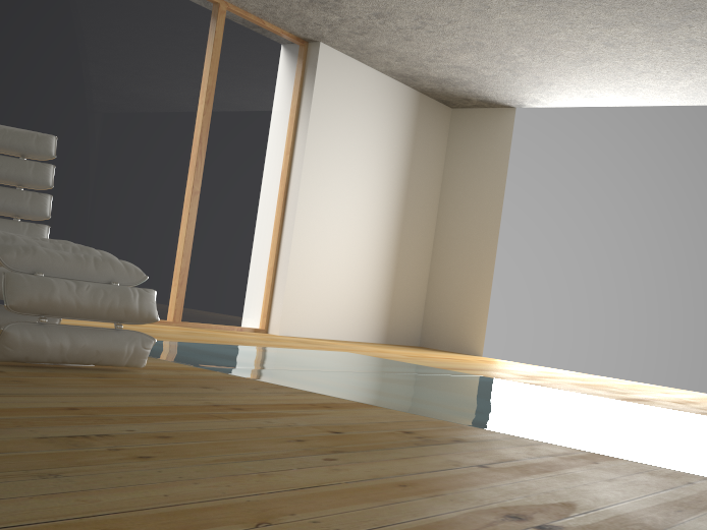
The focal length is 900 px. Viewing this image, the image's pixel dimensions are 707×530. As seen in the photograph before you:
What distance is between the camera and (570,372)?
307 inches

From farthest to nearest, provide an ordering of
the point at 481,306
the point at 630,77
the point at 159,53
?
the point at 481,306
the point at 630,77
the point at 159,53

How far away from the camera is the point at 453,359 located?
24.1ft

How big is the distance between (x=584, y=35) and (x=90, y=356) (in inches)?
177

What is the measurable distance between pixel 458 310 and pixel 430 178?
1.35m

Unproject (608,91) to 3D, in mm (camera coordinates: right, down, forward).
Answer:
(2186, -1494, 7640)

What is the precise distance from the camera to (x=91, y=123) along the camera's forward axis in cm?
607

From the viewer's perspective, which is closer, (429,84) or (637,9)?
(637,9)

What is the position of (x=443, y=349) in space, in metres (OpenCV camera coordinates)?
(0.90, 0.84, 8.92)

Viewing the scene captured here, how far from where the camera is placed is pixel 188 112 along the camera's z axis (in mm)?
6703

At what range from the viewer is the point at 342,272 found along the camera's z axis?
8.02 m

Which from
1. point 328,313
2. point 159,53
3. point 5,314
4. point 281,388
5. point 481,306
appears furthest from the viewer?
point 481,306

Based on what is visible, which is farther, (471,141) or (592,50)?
(471,141)

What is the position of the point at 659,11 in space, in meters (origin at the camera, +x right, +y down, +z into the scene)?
(1.94, -1.61, 5.65)

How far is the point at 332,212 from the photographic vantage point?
7844 millimetres

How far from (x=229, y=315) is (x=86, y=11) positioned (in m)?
2.48

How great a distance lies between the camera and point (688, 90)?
23.8ft

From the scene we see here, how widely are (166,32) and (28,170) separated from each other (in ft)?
7.86

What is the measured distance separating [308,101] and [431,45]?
1.13 m

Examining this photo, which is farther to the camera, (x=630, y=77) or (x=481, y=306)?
(x=481, y=306)

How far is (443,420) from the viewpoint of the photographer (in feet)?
9.91

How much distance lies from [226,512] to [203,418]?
971mm

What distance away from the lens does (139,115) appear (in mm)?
6361
